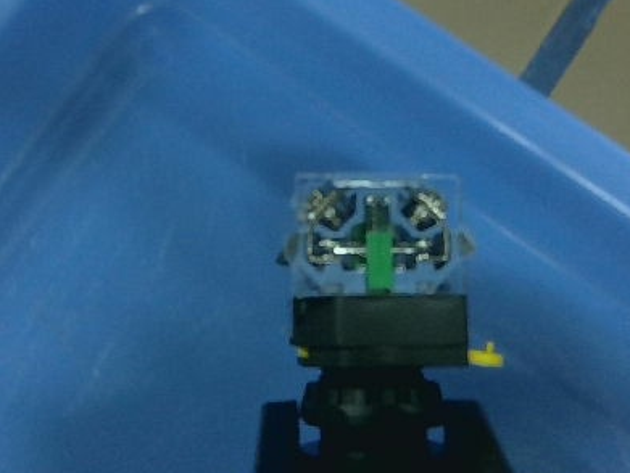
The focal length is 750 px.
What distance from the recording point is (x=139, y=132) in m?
0.210

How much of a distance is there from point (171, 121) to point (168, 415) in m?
0.081

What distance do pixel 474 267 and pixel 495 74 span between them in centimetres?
5.7

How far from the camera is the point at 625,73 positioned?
0.222 m

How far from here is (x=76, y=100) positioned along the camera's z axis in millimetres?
200

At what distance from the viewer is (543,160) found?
6.88 inches

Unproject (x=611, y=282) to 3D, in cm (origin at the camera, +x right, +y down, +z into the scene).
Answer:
(7.9, 1.2, 20.0)

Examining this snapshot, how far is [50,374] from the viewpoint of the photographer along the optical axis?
0.201 metres

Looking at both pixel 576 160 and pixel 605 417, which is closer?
pixel 576 160

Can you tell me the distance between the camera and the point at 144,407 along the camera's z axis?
0.202m

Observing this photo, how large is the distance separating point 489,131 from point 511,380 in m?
0.071

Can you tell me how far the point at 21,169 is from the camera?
0.198 meters

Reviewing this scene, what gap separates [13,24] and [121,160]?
51 mm

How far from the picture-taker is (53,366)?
0.201m

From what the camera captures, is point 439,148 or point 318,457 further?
point 439,148

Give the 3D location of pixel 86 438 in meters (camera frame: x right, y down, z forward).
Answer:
(-0.060, 0.053, 0.200)

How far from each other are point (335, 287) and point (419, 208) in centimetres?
2.2

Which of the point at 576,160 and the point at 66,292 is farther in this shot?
the point at 66,292

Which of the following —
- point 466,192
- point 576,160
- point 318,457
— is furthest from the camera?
point 466,192

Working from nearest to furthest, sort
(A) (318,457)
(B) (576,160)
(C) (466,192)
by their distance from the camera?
(A) (318,457), (B) (576,160), (C) (466,192)

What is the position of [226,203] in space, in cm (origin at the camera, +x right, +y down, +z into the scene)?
(-2.5, -0.9, 20.9)

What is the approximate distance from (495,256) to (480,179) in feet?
0.081

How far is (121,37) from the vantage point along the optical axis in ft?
0.646
